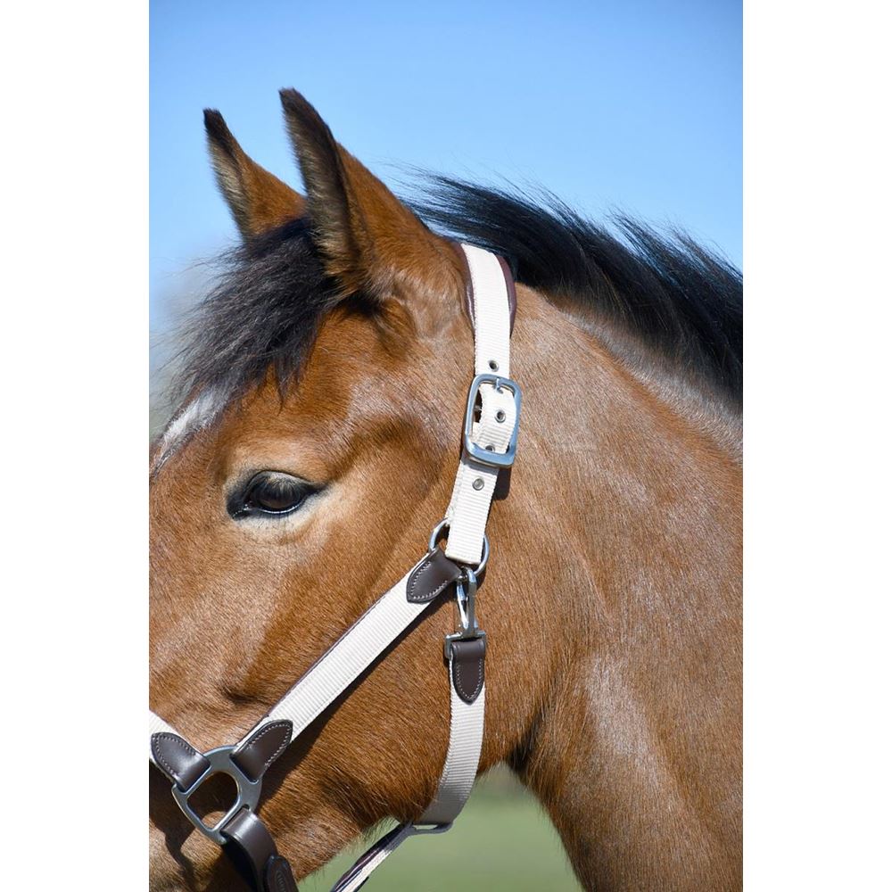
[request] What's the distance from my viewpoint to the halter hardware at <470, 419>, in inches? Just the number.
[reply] 30
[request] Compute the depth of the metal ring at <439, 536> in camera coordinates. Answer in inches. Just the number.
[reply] 30
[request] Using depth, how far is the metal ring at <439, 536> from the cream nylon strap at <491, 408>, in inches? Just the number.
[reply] 3
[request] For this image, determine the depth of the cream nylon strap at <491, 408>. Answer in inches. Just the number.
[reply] 30
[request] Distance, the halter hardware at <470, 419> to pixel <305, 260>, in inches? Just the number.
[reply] 6
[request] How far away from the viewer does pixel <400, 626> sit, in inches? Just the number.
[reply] 29
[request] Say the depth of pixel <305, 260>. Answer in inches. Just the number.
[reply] 31
